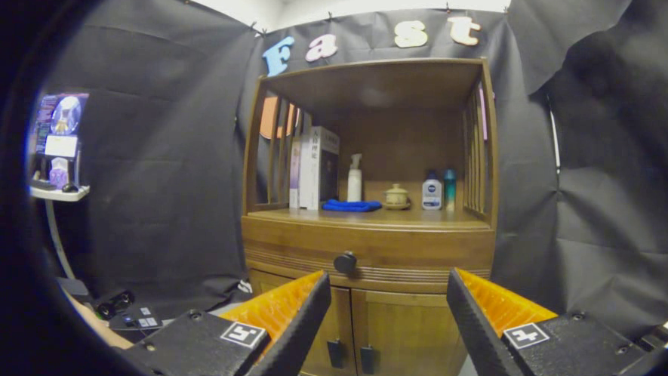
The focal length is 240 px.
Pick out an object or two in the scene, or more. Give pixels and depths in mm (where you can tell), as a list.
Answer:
- closed wooden drawer (367,256): 445 mm
- brown wooden cabinet (386,340): 423 mm
- white spray bottle (354,178): 780 mm
- wooden countertop (417,217)

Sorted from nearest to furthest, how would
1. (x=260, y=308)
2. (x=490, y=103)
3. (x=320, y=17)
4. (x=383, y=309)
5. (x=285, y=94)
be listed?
(x=260, y=308) → (x=490, y=103) → (x=383, y=309) → (x=285, y=94) → (x=320, y=17)

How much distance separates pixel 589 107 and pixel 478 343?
39.03 inches

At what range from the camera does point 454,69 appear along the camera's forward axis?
0.433m

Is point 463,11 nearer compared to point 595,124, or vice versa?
point 595,124

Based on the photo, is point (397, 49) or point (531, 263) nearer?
point (531, 263)

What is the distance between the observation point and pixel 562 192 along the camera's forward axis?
64.5 cm

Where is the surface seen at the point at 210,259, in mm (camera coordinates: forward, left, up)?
(1274, 782, -488)

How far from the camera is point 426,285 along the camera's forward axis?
15.70 inches

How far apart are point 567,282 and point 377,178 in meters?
0.871

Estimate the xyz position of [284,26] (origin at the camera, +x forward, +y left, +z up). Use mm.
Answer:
(1601, 535, 1533)

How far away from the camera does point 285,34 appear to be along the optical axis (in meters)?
1.511

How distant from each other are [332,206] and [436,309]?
1.397 ft

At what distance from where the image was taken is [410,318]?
0.405 meters

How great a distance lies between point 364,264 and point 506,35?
147.9 centimetres

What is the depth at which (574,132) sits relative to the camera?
562mm

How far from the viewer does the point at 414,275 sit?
40.9cm

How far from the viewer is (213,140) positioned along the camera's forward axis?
1305mm
